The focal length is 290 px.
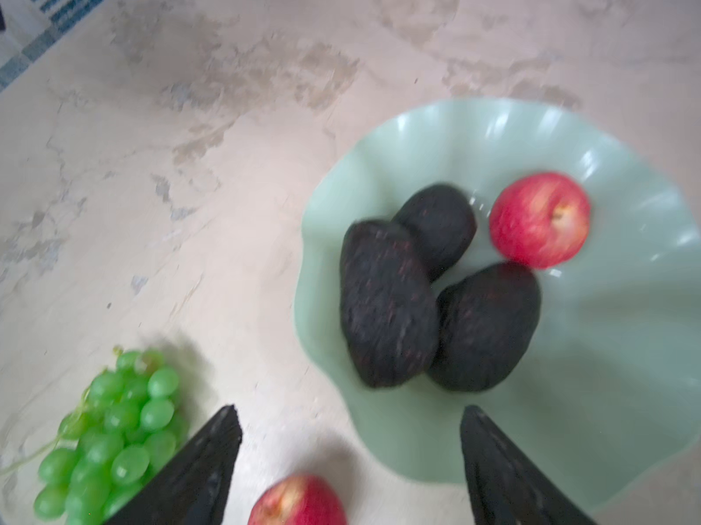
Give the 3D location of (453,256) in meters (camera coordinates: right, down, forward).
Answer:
(0.067, -0.004, 0.193)

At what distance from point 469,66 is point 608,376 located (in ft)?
0.920

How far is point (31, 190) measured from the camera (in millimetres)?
323

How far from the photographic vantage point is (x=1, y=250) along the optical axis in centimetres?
30.1

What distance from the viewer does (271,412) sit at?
0.218m

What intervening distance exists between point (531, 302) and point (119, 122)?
444 mm

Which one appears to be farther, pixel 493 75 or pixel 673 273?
pixel 493 75

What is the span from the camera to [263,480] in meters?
0.204

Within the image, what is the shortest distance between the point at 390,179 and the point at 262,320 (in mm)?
146

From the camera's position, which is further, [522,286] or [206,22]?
[206,22]

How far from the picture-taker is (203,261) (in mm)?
266

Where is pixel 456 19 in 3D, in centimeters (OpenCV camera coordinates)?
(11.7, -25.1, 32.2)

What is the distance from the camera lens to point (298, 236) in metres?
0.261

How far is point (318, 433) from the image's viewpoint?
20.9 cm

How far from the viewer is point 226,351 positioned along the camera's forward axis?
0.237 metres

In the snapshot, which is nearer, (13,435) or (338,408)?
(338,408)

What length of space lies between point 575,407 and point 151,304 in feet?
1.033
